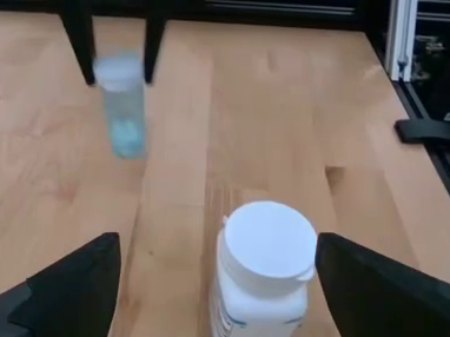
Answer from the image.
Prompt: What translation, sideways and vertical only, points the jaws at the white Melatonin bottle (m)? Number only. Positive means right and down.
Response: (0.022, 0.029)

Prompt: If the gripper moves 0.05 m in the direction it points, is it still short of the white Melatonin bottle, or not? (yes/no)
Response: No

